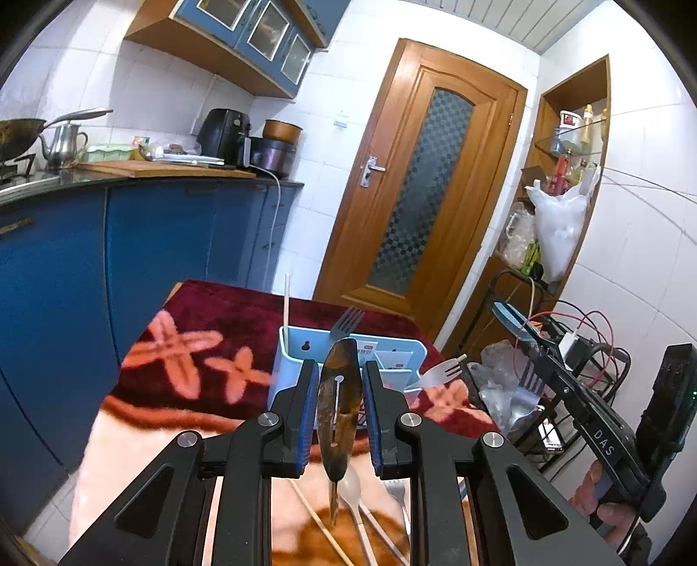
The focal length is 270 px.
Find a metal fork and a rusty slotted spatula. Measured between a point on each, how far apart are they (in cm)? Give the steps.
Metal fork: pixel (347, 323), depth ≈ 31.2 cm
Rusty slotted spatula: pixel (340, 395), depth ≈ 11.3 cm
Gap in the image plane ≈ 1.5 cm
Depth gap = 31.2 - 11.3 = 19.9 cm
Total distance = sqrt(gap in the image plane^2 + depth gap^2) = sqrt(1.5^2 + 19.9^2) = 20.0 cm
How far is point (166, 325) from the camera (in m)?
0.358
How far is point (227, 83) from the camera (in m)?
1.040
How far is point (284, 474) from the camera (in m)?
0.066
